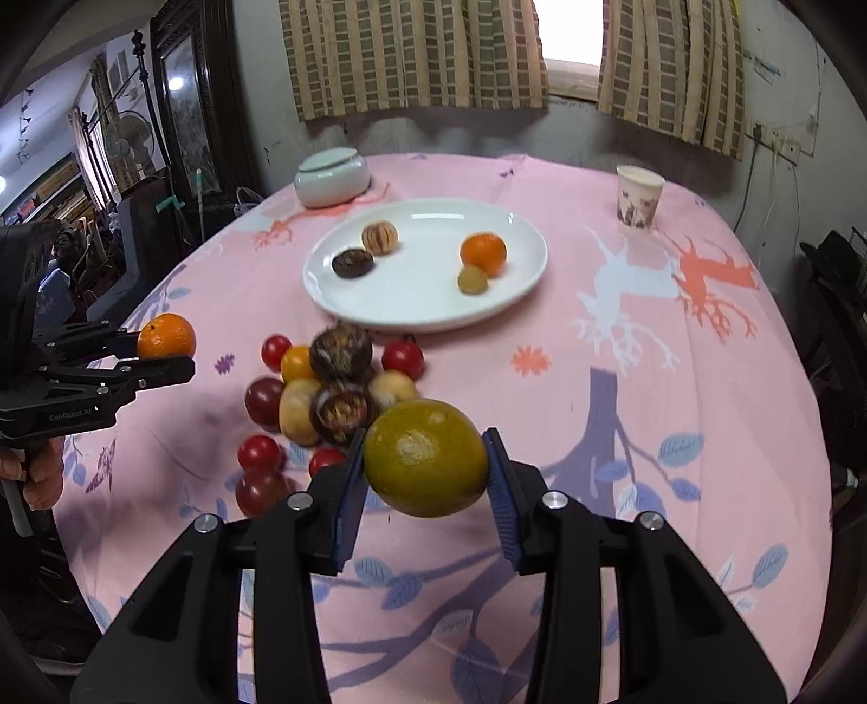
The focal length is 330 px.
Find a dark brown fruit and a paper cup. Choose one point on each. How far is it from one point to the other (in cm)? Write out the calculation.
Dark brown fruit: at (353, 262), depth ≈ 33.9 cm
Paper cup: at (639, 187), depth ≈ 32.7 cm
Offset in the image plane ≈ 37.1 cm
Depth offset = 33.9 - 32.7 = 1.2 cm
Straight-line distance = √(offset in the image plane² + depth offset²) = √(37.1² + 1.2²) = 37.1 cm
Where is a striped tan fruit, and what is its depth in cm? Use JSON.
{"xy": [380, 235], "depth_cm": 35.4}
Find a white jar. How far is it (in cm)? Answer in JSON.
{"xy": [329, 177], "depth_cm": 48.4}
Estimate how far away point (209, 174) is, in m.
1.156
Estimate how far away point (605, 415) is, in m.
0.218
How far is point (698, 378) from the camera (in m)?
0.217
